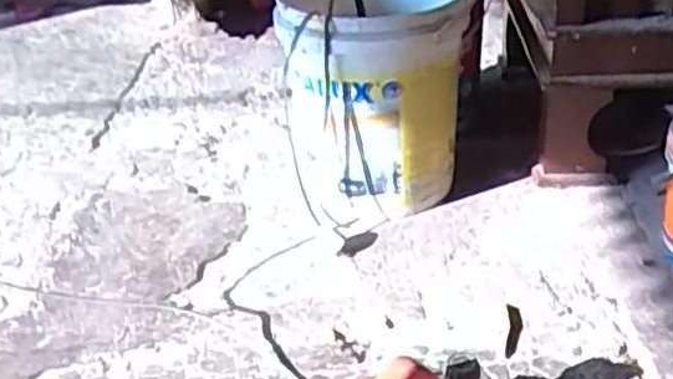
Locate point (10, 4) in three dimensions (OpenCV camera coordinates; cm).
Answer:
(-90.5, -51.6, 241.0)

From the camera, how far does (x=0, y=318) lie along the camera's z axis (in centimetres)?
126.5

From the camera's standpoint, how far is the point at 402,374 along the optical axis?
0.87 m

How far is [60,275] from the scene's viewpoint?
1361 millimetres

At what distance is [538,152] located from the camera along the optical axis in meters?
1.53

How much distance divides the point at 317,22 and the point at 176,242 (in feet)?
1.44

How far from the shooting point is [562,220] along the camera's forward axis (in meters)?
1.42

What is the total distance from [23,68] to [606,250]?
157.2 centimetres

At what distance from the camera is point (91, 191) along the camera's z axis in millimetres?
1573

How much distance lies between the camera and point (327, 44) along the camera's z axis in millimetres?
1297

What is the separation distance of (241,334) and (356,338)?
0.541ft

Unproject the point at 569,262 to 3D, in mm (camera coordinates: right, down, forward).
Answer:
(369, 116, 1291)

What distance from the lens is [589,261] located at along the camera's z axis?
1299mm

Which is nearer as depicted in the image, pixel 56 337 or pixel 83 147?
pixel 56 337

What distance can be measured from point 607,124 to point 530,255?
376 mm

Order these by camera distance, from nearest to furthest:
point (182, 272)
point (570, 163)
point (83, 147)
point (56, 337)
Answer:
point (56, 337) → point (182, 272) → point (570, 163) → point (83, 147)

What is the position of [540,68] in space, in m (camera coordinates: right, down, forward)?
(0.359, -0.213, 1.442)

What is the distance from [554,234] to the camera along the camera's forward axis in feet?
4.51

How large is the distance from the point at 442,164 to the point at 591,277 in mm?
335

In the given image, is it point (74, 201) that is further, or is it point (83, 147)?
point (83, 147)

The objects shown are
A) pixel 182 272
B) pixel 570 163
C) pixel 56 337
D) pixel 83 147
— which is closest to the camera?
pixel 56 337

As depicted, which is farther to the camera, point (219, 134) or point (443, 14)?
point (219, 134)

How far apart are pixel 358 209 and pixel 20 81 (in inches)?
42.20
